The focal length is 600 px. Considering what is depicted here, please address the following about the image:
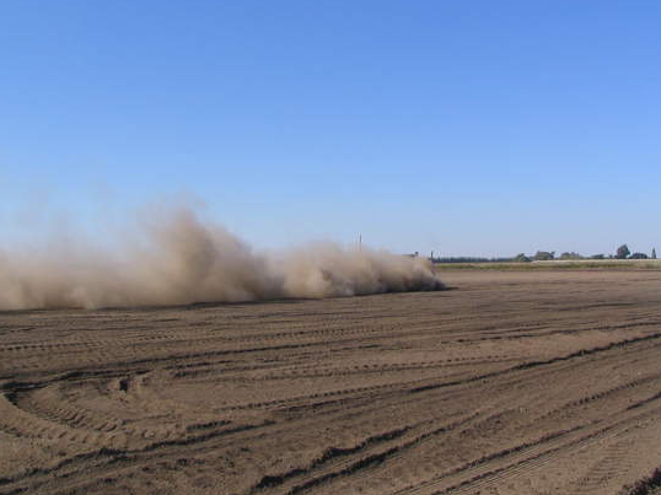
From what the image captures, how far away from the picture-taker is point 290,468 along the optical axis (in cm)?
616

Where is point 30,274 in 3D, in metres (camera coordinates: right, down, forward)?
(-11.31, 1.03, 22.84)

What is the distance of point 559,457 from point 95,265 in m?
22.1

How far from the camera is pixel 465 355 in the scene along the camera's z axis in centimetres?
1255

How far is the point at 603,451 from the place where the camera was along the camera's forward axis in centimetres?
681

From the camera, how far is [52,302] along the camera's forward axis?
854 inches

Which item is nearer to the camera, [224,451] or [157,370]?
[224,451]

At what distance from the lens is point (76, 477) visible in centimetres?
588

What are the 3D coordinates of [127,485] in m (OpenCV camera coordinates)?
(-1.93, 2.27, 5.69)

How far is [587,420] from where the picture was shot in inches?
317

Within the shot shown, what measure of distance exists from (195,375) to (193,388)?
3.35ft

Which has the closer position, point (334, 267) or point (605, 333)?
point (605, 333)

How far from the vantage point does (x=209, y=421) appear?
25.2 ft

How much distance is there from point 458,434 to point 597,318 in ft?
45.3

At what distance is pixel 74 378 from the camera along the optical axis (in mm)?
10079

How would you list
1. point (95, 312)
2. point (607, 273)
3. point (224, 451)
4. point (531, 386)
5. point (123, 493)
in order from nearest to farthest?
point (123, 493), point (224, 451), point (531, 386), point (95, 312), point (607, 273)

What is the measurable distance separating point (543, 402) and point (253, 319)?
35.3 ft

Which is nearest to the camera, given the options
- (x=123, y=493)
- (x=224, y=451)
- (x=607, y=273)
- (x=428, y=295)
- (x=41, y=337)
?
(x=123, y=493)

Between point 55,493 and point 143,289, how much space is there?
62.1 ft

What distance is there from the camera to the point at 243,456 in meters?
6.51

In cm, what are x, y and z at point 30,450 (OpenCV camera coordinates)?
(-329, 222, 660)

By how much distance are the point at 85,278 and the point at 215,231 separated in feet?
25.4

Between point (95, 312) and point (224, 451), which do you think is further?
point (95, 312)
